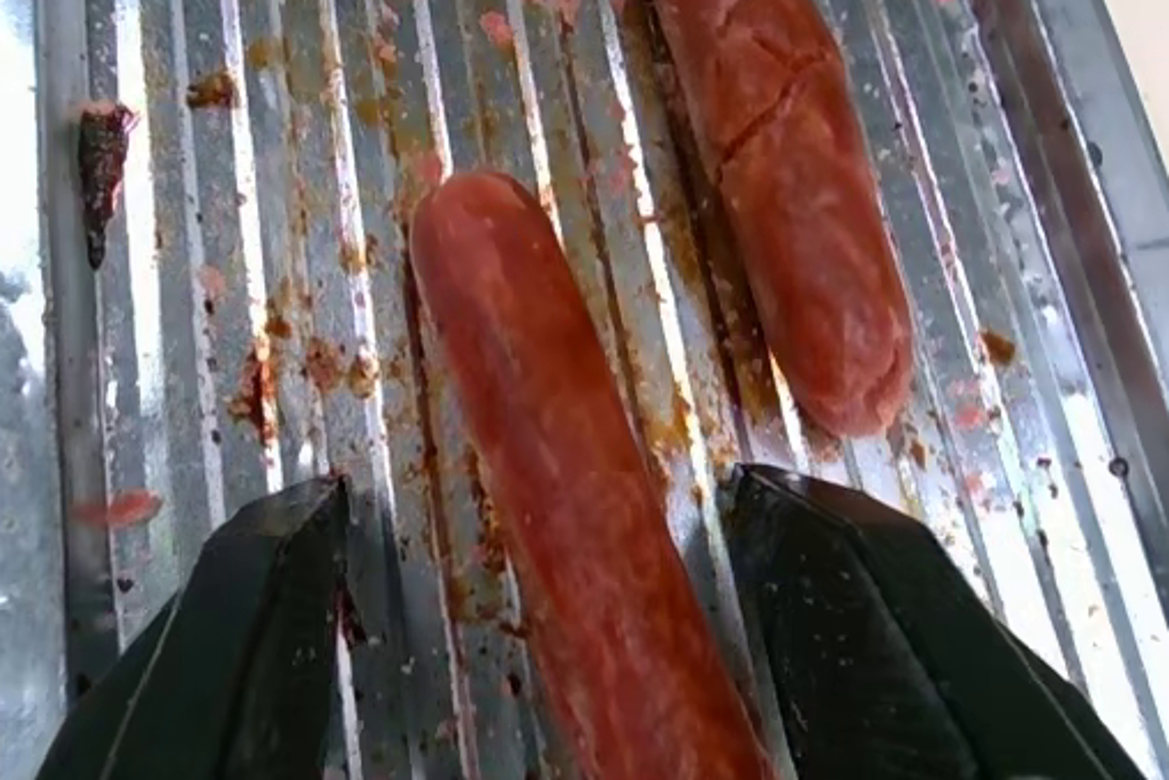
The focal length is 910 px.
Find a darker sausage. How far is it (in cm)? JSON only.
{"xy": [765, 127], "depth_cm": 11.1}
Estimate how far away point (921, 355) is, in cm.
11.6
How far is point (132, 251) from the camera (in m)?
0.112
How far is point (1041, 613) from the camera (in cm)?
10.8
